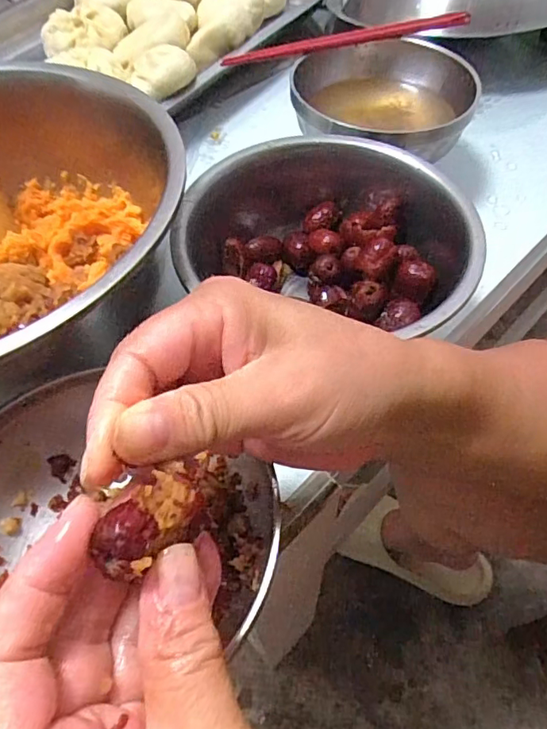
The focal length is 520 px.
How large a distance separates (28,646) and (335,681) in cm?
69.0

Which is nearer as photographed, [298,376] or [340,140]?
[298,376]

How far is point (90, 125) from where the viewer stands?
37.6cm

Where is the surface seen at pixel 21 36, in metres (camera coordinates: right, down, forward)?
(-0.287, -0.375, 0.583)

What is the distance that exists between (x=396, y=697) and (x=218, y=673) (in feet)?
2.265

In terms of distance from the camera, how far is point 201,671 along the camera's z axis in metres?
0.144

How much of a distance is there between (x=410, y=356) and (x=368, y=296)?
0.440ft

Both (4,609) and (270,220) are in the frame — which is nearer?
(4,609)

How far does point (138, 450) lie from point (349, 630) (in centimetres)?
68.8

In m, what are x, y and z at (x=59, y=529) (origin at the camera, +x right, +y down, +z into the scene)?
(-0.060, 0.046, 0.155)

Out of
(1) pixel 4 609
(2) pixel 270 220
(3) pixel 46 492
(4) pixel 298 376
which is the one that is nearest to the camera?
(1) pixel 4 609

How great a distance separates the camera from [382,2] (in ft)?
1.869

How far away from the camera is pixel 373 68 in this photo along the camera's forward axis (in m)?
0.461

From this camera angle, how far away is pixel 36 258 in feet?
1.229

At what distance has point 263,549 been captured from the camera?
0.797ft

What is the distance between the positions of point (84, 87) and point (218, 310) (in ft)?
0.875

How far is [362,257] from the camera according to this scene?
0.354m

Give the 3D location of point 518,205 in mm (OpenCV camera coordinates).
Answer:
(216, -140, 443)

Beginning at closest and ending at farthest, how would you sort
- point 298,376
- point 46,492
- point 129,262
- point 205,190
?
1. point 298,376
2. point 129,262
3. point 46,492
4. point 205,190

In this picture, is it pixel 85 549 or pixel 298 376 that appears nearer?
pixel 85 549

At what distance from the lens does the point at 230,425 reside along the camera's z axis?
0.175 metres

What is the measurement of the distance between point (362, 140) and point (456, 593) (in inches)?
24.79

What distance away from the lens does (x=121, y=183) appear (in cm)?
39.5
